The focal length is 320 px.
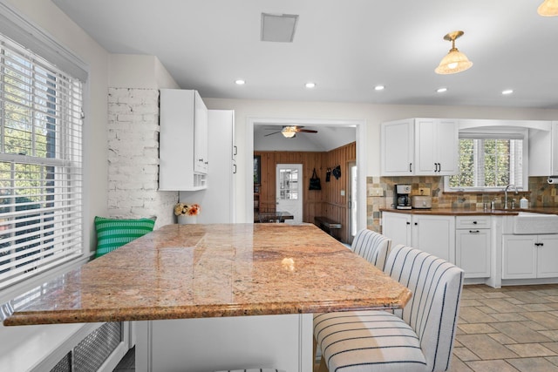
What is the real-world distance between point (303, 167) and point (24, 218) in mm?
7410

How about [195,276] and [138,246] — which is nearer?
[195,276]

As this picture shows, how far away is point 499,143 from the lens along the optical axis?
4.82m

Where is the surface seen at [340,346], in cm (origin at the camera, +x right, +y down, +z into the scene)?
(25, 67, 131)

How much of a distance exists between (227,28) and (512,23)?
6.79 feet

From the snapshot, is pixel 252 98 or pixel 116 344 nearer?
pixel 116 344

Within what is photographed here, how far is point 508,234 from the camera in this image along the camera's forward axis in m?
3.92

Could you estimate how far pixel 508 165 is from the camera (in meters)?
4.82

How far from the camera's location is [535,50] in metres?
2.75

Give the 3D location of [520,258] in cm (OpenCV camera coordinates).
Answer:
(302, 90, 394)

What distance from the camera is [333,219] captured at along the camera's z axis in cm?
815

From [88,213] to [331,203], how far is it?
21.4ft

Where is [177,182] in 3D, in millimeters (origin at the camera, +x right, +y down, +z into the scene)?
(-943, -32, 2934)

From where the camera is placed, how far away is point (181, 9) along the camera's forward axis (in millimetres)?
2107

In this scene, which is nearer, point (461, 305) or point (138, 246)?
point (138, 246)

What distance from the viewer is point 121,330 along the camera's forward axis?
90.1 inches

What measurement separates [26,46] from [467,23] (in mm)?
2841

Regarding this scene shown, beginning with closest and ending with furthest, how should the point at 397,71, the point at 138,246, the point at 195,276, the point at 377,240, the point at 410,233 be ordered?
the point at 195,276, the point at 138,246, the point at 377,240, the point at 397,71, the point at 410,233

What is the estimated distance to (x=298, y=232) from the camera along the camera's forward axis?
2047 millimetres

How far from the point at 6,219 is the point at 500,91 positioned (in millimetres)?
5033

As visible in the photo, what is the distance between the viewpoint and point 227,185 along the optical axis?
382cm

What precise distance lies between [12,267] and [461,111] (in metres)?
5.40

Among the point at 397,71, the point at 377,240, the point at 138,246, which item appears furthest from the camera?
the point at 397,71
